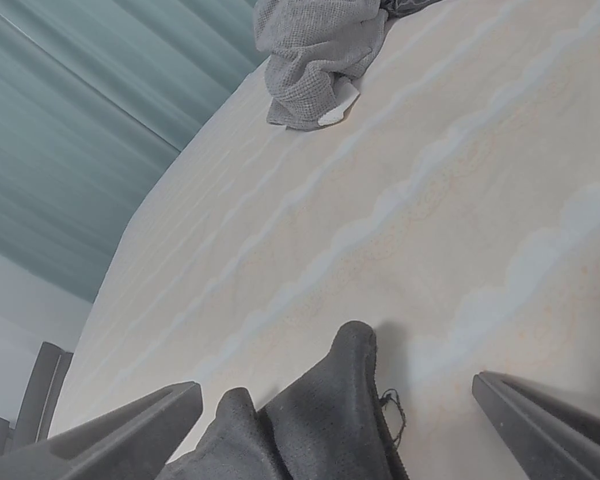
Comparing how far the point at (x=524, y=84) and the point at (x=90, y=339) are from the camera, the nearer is the point at (x=524, y=84).
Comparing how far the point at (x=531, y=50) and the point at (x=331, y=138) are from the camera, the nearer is the point at (x=531, y=50).
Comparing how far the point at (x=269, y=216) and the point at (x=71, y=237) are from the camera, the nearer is the point at (x=269, y=216).
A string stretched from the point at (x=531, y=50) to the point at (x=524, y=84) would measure 3.4 centimetres.
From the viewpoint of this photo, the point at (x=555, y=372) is 6.3 centimetres away.
